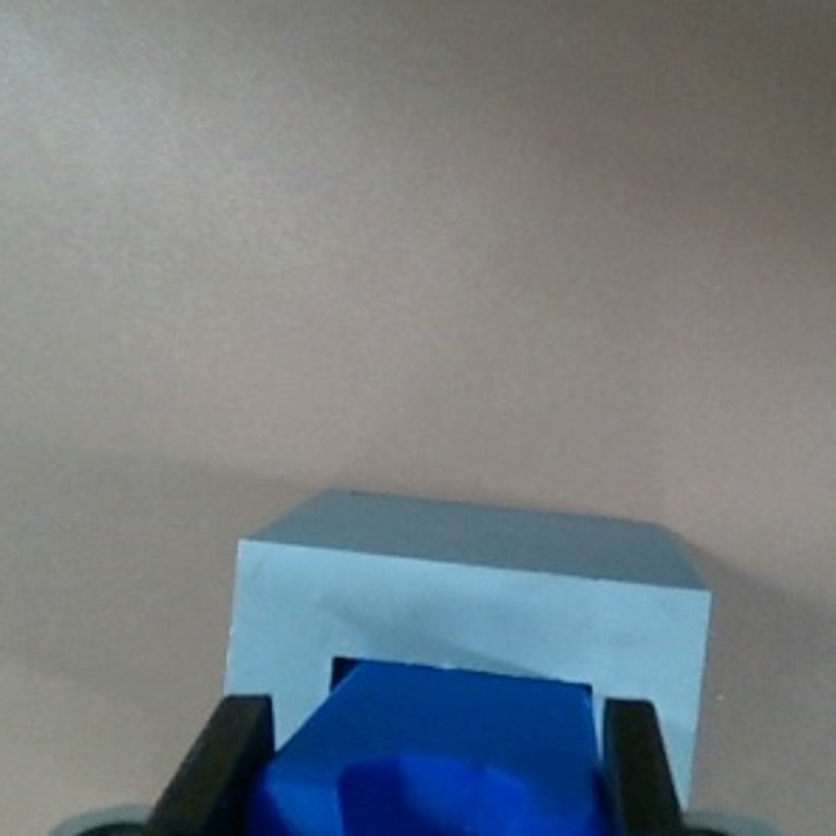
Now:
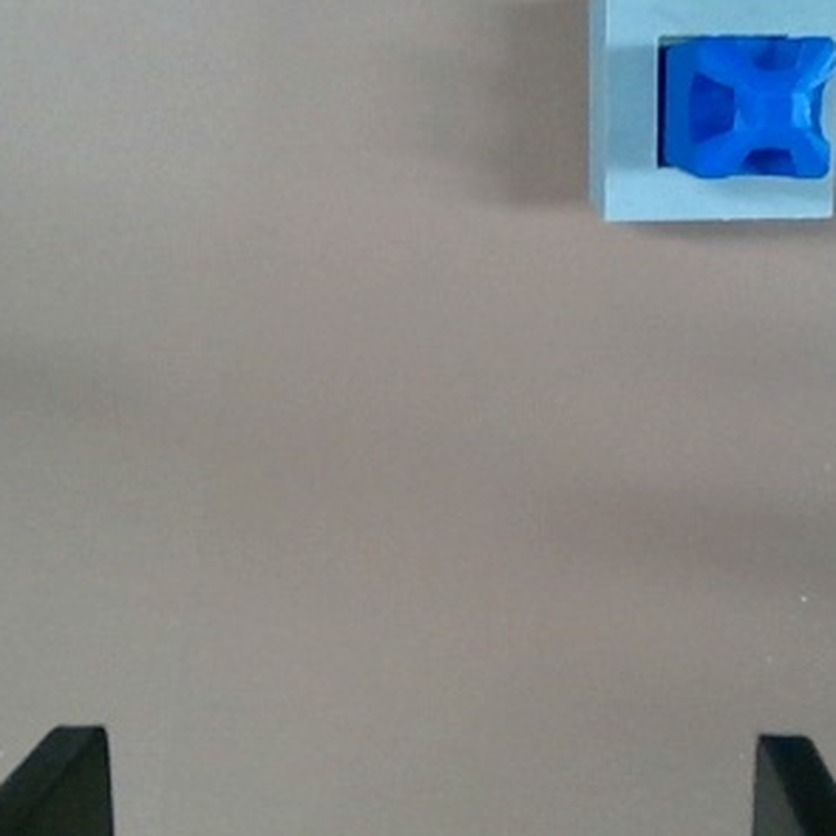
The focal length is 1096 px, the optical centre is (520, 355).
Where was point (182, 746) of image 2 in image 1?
out of view
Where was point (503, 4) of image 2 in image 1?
[185, 456]
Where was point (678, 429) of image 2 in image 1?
out of view
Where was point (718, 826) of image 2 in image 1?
out of view
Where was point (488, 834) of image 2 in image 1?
out of view
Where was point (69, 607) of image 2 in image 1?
out of view
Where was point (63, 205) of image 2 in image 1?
out of view
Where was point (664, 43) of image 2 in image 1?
[344, 653]
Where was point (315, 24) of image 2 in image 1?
out of view
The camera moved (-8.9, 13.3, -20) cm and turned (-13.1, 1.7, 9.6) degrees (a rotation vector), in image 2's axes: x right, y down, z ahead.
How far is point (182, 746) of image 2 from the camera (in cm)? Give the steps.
Match in image 1: out of view, so can't triangulate
Depth by eye ≈ 56.2 cm
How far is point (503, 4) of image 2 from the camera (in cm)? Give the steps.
Match in image 1: (185, 456)
Lens distortion: small
With the camera's turn undone = (185, 456) rotated by (13.1, -1.7, -9.6) degrees = (150, 263)
Parallax in x = 150 - 503 = -353 px
Pixels from centre = 150 - 520 = -370 px
Depth = (focal length × move right - pixels from centre × move ahead) / parallax = (1096 × (-8.9) - (-370) × (-20)) / (-353) = (-9754.4 - 7400) / (-353) = -17154.4 / (-353) = 48.6 cm
